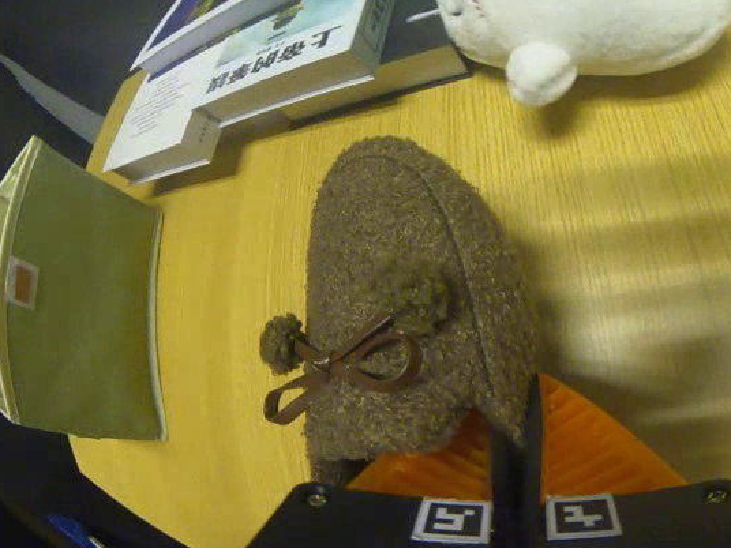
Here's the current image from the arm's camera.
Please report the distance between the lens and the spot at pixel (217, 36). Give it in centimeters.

It's 36.3 cm away.

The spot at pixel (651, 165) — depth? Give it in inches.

I'd say 8.2 in.

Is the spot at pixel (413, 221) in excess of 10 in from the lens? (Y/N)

N

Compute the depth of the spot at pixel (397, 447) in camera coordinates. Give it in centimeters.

The depth is 11.1 cm.

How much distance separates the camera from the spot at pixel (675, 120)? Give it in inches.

8.0 in from the camera.

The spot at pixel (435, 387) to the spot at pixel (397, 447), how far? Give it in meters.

Approximately 0.022 m.

